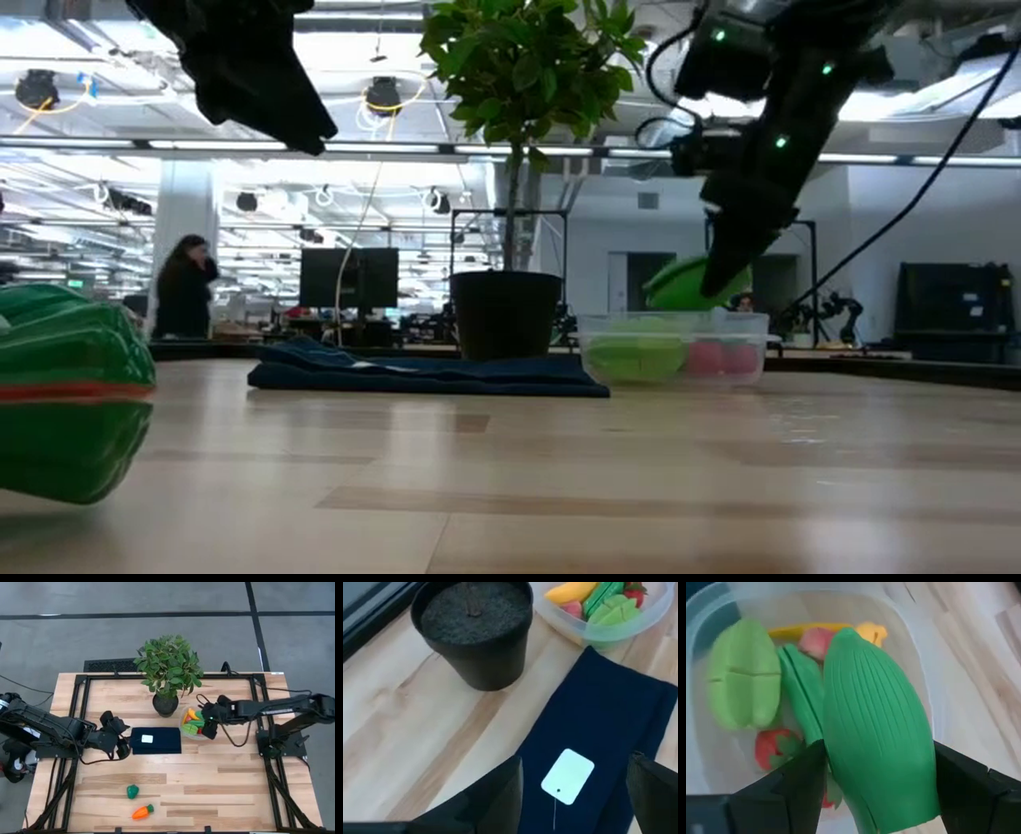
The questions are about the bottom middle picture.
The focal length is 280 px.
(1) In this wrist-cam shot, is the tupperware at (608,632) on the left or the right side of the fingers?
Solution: Right, as far as I can tell.
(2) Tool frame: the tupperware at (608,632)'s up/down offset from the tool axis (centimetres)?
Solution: The tupperware at (608,632) is 3.7 centimetres up.
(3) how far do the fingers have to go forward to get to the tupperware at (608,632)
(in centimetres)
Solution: 24.7 centimetres in the pointing direction.
